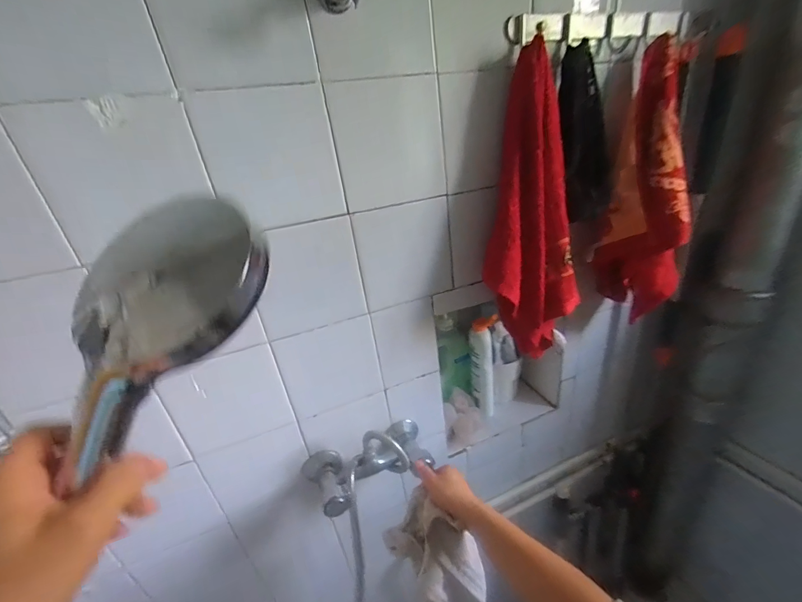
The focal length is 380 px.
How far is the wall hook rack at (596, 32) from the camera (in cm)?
57.0
